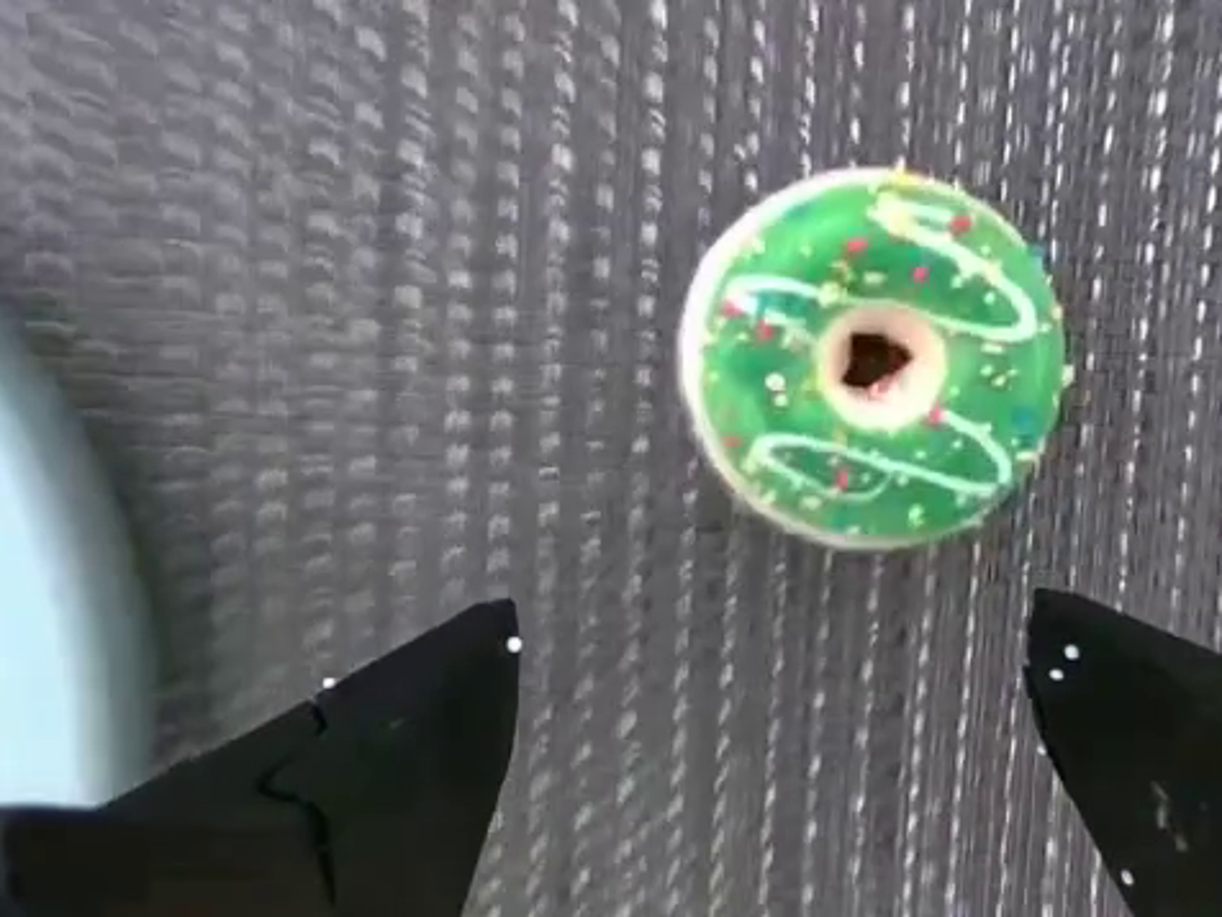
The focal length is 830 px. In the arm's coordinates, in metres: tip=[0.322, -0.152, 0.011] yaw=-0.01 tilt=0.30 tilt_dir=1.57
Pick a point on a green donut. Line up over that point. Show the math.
Green donut: pixel (874, 371)
Spot straight below the gripper: (751, 577)
Offset right in the picture ≈ 0.018 m
Offset up in the picture ≈ 0.033 m
Picture right, in the arm's axes = (cos(yaw), sin(yaw)) = (cos(-0.01), sin(-0.01)) = (1.000, -0.010)
Picture up, in the arm's axes = (-sin(yaw), cos(yaw)) = (0.010, 1.000)
Move = offset right · picture right + offset up · picture up = 0.018 · (1.000, -0.010) + 0.033 · (0.010, 1.000) = (0.018, 0.033) m
Target = tip + move = (0.322, -0.152) + (0.018, 0.033) = (0.340, -0.119) m
Length of the move = √(0.018² + 0.033²) = 0.038 m
Lined up to begin with (within 0.02 m)? 0.038 ≥ 0.02, so no
